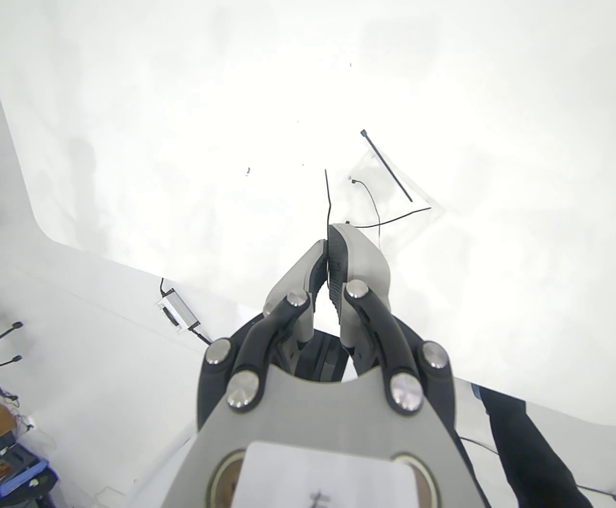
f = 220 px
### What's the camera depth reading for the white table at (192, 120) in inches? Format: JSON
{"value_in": 11}

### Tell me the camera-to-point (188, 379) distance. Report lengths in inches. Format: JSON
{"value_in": 64}

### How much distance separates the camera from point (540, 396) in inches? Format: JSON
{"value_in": 10}

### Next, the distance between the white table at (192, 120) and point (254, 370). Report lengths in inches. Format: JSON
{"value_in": 13}

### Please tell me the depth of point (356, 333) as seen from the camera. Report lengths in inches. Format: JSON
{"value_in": 3}

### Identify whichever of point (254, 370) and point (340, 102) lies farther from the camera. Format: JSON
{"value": "point (340, 102)"}

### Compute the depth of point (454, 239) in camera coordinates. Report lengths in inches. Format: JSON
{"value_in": 9}

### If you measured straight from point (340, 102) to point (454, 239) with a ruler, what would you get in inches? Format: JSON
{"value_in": 8}

